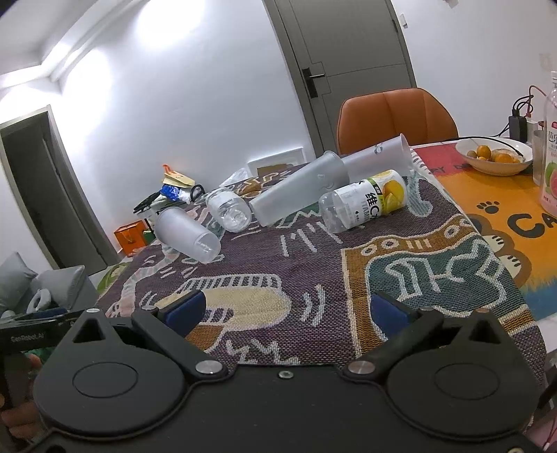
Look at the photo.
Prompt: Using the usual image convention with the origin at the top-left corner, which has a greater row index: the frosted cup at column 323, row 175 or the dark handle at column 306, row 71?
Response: the frosted cup

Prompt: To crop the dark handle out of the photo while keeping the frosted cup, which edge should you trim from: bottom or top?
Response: top

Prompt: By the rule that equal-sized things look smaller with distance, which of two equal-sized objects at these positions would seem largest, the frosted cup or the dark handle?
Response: the frosted cup

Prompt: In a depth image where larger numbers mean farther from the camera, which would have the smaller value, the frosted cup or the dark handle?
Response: the frosted cup

